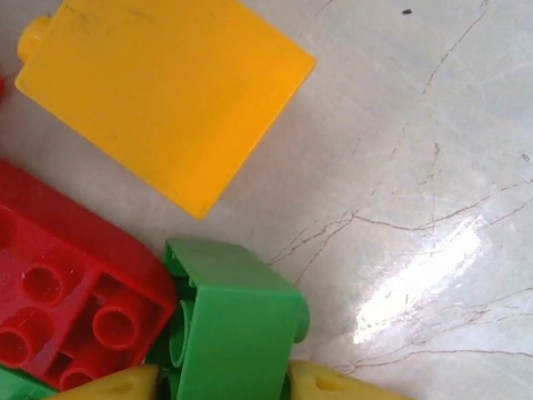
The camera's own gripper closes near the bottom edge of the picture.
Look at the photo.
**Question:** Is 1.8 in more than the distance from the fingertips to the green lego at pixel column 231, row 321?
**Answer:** Yes.

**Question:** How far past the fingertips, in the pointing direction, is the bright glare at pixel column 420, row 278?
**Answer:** 1.8 cm along the approach axis.

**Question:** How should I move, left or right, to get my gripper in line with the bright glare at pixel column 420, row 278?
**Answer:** Right, as far as I can tell.

